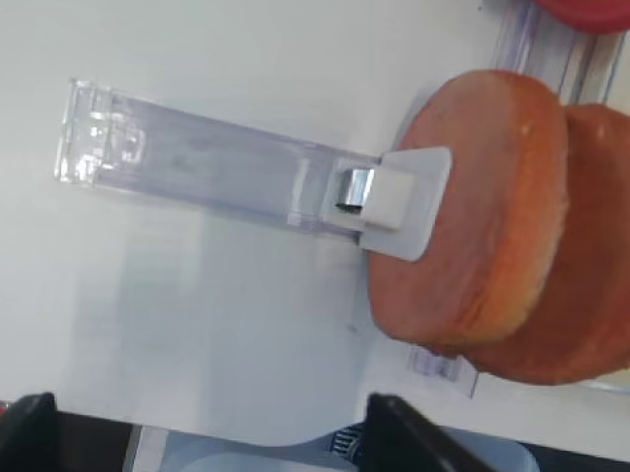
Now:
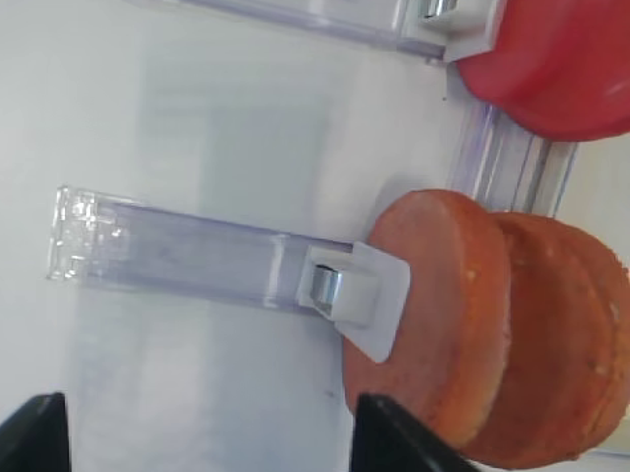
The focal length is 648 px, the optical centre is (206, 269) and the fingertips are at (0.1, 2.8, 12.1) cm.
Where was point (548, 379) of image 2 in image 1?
[600, 273]
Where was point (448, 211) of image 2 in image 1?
[497, 77]
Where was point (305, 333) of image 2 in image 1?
[328, 257]
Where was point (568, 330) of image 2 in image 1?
[622, 216]
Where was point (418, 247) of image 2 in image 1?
[460, 127]
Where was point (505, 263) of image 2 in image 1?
[562, 122]
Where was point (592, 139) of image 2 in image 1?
out of view
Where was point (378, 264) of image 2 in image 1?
[413, 161]
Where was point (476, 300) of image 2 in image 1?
[531, 156]
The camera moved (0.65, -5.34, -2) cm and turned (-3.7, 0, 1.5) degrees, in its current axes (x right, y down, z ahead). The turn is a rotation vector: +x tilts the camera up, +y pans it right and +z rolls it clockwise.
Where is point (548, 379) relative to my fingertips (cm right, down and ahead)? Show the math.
Match in image 1: (600, 273)
Lens distortion: small
Without the rotation = (600, 273) rotated by (3.7, 0, -1.5) degrees = (600, 221)
Shift in y = 221 - 379 = -158 px
Pixels from centre = 221 - 269 = -48 px
Depth = (focal length × move down - pixels from centre × move ahead) / shift = (648 × (-5.34) - (-48) × (-2)) / (-158) = (-3460.32 - 96) / (-158) = -3556.32 / (-158) = 22.5 cm
Right of the camera ≈ 11.7 cm
Down from the camera ≈ 3.8 cm
Offset = (right, down, depth) - fingertips = (11.7, 3.8, 22.5) - (0.1, 2.8, 12.1) = (11.6, 1.0, 10.4) cm
Between the fingers? no
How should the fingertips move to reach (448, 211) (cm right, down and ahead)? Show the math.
Match in image 1: (497, 77)
Lens distortion: small
Without the rotation = (497, 77) rotated by (3.7, 0, -1.5) degrees = (498, 23)
Shift in y = 23 - 211 = -188 px
Pixels from centre = 23 - 269 = -246 px
Depth = (focal length × move down - pixels from centre × move ahead) / shift = (648 × (-5.34) - (-246) × (-2)) / (-188) = (-3460.32 - 492) / (-188) = -3952.32 / (-188) = 21.0 cm
Right of the camera = (x - centre x) × depth / focal length = (448 - 206) × 21.0 / 648 = 7.8 cm
Down from the camera = (y - centre y) × depth / focal length = (211 - 269) × 21.0 / 648 = -1.9 cm
Offset = (right, down, depth) - fingertips = (7.8, -1.9, 21.0) - (0.1, 2.8, 12.1) = (7.7, -4.7, 8.9) cm
Between the fingers? no
